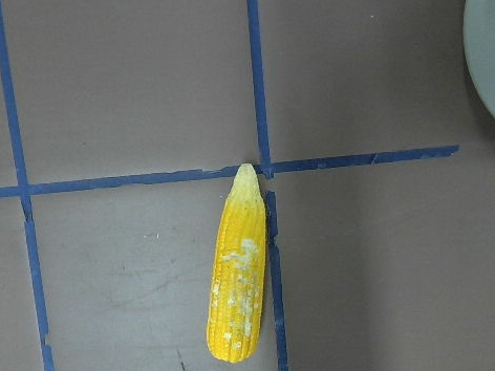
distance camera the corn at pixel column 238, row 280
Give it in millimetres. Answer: 445 mm.
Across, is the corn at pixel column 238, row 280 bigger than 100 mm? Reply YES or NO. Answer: NO.
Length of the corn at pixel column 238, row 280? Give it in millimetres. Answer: 186 mm.
